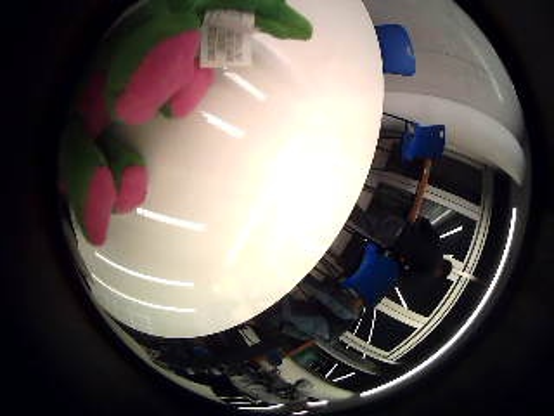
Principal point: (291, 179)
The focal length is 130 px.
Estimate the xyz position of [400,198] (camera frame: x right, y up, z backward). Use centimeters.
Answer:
(187.9, -39.4, -181.5)

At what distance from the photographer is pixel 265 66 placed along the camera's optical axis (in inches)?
3.68

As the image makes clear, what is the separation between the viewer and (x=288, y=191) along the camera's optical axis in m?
0.154

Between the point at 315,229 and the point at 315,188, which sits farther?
the point at 315,229

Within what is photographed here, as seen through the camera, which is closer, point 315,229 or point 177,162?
point 177,162

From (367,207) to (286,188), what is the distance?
2.534 meters

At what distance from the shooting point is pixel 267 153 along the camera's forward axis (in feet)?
0.402

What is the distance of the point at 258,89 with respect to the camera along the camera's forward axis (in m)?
0.098

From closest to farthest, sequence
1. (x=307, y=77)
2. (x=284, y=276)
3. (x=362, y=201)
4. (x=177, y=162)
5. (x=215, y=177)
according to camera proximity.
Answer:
(x=177, y=162), (x=215, y=177), (x=307, y=77), (x=284, y=276), (x=362, y=201)

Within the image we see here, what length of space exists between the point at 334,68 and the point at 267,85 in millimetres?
113

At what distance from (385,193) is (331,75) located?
2.531 m

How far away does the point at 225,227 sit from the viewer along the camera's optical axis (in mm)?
115

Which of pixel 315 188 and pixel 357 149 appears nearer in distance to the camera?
pixel 315 188

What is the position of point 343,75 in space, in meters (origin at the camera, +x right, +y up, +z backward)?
(0.077, 0.150, -0.156)

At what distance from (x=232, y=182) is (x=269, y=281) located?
197 mm

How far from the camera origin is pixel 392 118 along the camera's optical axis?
134.2cm

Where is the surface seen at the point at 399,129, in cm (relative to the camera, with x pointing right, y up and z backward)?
(143.8, 62.9, -137.2)

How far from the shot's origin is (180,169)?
78 millimetres

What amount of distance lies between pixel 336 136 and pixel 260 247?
0.187 m

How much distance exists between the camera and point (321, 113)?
15.0 cm

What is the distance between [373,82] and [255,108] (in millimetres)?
284

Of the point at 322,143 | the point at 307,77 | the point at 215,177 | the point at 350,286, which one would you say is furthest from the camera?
the point at 350,286

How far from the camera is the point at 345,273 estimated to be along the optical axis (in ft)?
3.653
